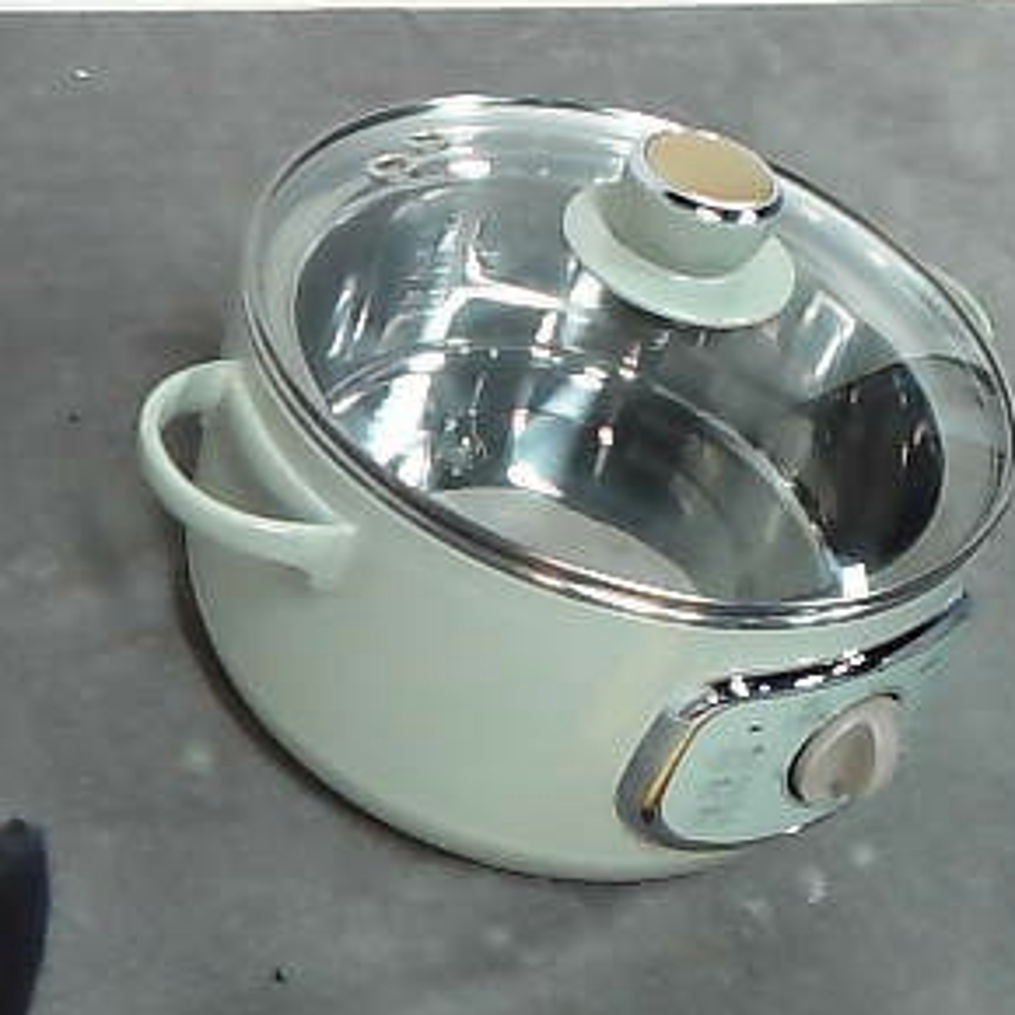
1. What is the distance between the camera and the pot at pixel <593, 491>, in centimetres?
The depth is 58.7 centimetres.
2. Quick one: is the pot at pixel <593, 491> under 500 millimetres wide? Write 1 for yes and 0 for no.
1
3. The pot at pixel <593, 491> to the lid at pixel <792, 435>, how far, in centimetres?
Looks like 7.7 centimetres.
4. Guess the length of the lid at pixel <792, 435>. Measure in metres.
It's 0.234 metres long.
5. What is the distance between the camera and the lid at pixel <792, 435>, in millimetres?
It's roughly 566 millimetres from the lens.
